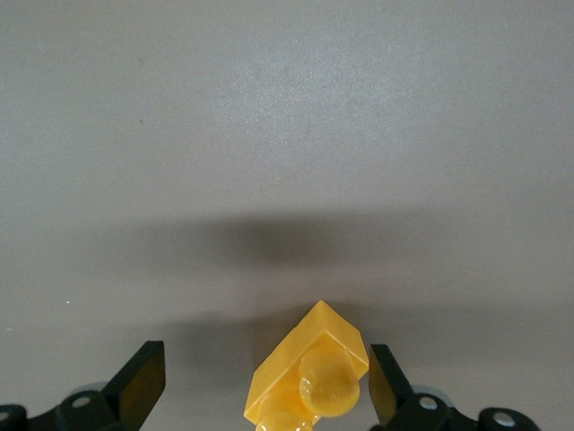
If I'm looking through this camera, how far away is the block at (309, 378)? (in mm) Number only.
140
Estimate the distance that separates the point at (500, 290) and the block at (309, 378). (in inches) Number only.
4.9
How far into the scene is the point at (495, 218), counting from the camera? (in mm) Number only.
188
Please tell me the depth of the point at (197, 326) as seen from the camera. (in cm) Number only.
20.3
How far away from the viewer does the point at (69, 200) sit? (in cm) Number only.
19.5
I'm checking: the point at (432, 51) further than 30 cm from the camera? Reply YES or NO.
NO.
